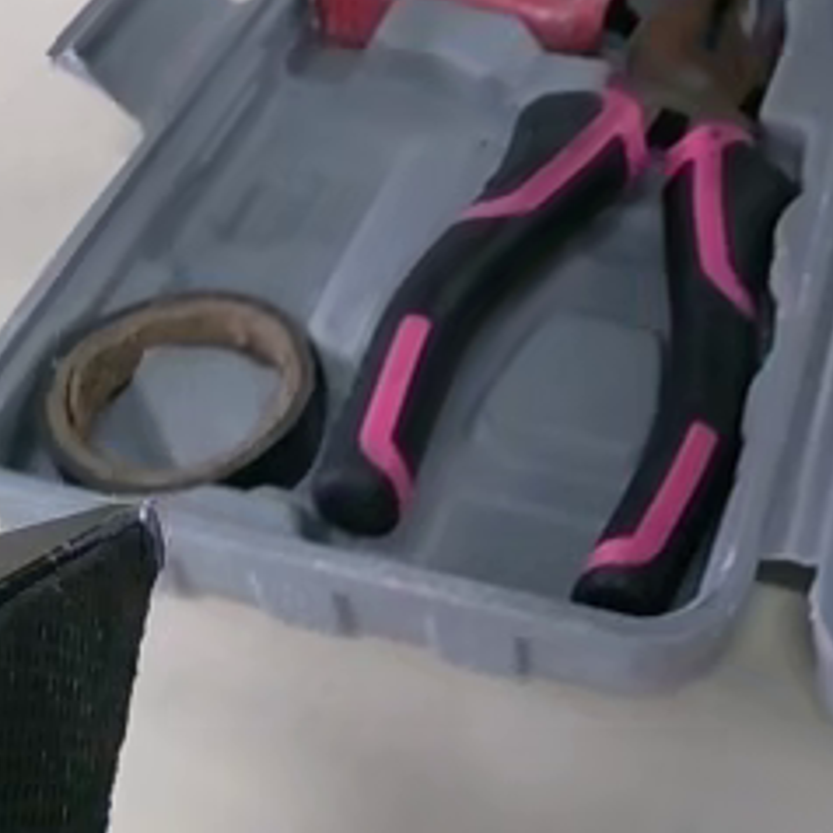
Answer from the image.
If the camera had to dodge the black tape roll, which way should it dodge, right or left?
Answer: right
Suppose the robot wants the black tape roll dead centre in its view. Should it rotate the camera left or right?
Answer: left
